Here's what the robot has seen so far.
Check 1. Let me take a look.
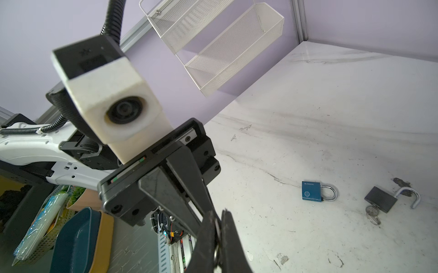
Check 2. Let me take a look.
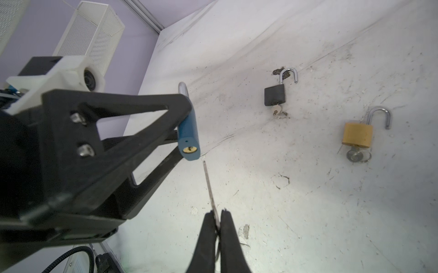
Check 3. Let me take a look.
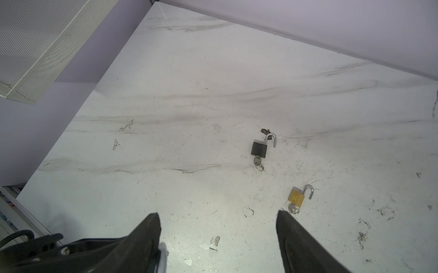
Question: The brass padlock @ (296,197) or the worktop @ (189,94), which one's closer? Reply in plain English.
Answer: Of the worktop @ (189,94) and the brass padlock @ (296,197), nearest the camera position is the brass padlock.

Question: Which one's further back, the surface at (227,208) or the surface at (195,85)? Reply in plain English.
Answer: Of the surface at (227,208) and the surface at (195,85), the more distant from the viewpoint is the surface at (195,85).

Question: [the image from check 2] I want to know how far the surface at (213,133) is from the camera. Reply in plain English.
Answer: The depth of the surface at (213,133) is 31.3 centimeters.

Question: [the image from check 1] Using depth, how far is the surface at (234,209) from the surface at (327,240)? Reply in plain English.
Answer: In the real scene, the surface at (234,209) and the surface at (327,240) are separated by 20.1 centimeters, point to point.

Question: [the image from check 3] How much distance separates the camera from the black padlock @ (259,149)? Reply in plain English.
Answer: The photo places the black padlock @ (259,149) at a depth of 35.1 centimeters.

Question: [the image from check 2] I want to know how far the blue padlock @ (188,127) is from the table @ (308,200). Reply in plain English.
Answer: The real-world distance between the blue padlock @ (188,127) and the table @ (308,200) is approximately 18.0 centimeters.

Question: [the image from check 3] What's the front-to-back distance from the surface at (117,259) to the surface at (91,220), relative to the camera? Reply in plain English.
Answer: The difference in camera distance, the surface at (91,220) minus the surface at (117,259), is 30.3 centimeters.

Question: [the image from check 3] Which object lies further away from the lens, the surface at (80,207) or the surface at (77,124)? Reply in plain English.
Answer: Ranking the surface at (80,207) and the surface at (77,124) by depth, the farther comes out as the surface at (77,124).

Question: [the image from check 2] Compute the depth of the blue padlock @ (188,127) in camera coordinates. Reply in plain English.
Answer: In camera coordinates, the blue padlock @ (188,127) has a depth of 10.9 centimeters.

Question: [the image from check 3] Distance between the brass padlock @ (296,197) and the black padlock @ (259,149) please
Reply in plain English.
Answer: The 3D distance between the brass padlock @ (296,197) and the black padlock @ (259,149) comes to 11.6 centimeters.

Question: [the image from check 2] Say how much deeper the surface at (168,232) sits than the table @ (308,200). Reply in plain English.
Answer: The depth gap between the table @ (308,200) and the farther surface at (168,232) is 11.1 centimeters.

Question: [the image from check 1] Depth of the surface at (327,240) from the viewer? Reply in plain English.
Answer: The z-distance from the camera to the surface at (327,240) is 28.4 centimeters.

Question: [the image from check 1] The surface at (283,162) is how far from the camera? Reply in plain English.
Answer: In camera coordinates, the surface at (283,162) has a depth of 40.8 centimeters.

